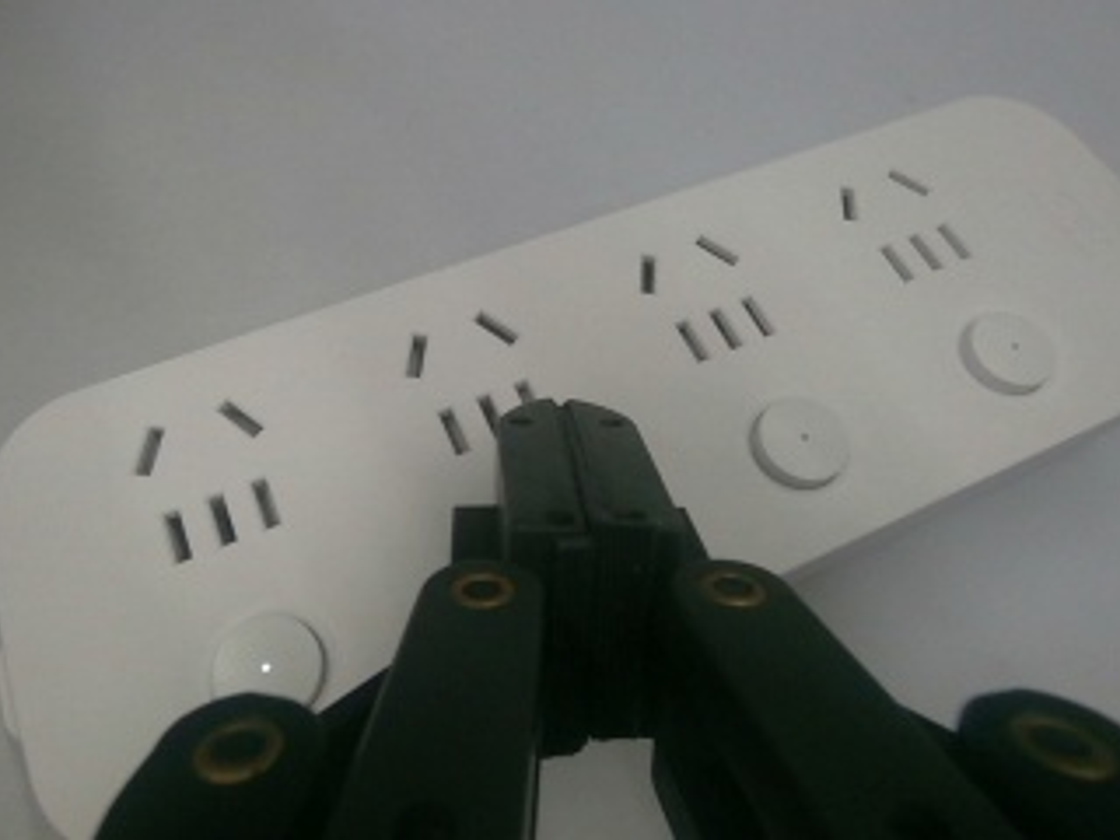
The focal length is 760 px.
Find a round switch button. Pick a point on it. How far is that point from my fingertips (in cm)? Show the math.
Where the fingertips would meet: pixel (535, 464), depth ≈ 11.2 cm
Round switch button: pixel (271, 656), depth ≈ 10.0 cm
Ahead = object depth - fingertip depth = 10.0 - 11.2 = -1.2 cm
Right of the fingertips ≈ -3.6 cm
Down from the fingertips ≈ 2.5 cm
Straight-line distance = √(ahead² + right² + down²) = √((-1.2)² + (-3.6)² + 2.5²) = 4.5 cm
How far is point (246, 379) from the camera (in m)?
0.118
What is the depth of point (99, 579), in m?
0.104
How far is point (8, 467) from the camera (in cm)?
11.0
